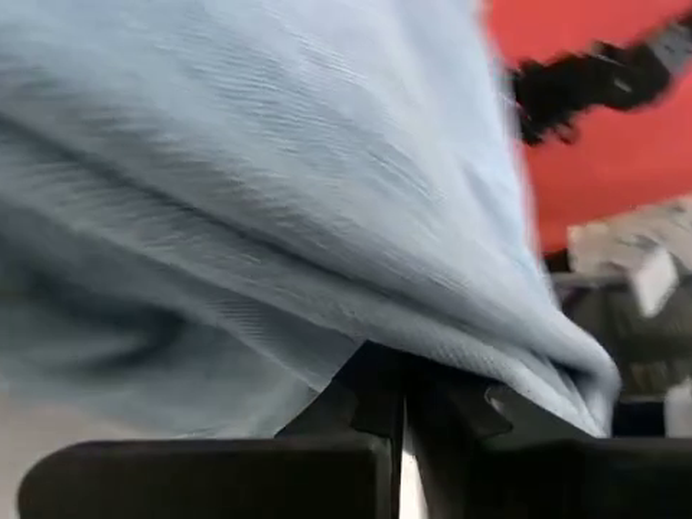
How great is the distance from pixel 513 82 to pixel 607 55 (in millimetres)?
97

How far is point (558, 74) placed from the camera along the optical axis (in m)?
0.491

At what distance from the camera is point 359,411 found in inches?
2.54

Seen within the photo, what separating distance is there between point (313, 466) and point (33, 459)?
0.557 ft

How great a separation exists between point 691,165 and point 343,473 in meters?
1.918

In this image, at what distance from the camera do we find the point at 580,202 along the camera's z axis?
1779 millimetres

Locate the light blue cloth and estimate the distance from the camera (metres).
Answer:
[479, 359], 0.078 metres

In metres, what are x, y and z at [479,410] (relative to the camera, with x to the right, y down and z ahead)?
(0.019, 0.021, 0.064)

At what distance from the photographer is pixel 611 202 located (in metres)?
1.715

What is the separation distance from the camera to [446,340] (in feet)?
0.261

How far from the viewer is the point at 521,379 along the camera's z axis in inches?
3.03

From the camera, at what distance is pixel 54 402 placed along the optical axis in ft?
0.535

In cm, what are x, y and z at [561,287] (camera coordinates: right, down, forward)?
(55.8, 7.3, 118.8)

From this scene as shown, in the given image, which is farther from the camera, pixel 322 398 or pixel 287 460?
pixel 322 398

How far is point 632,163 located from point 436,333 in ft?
6.140

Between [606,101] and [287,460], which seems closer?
[287,460]

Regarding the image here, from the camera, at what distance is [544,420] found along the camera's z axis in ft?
0.201

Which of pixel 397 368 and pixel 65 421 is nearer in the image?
pixel 397 368
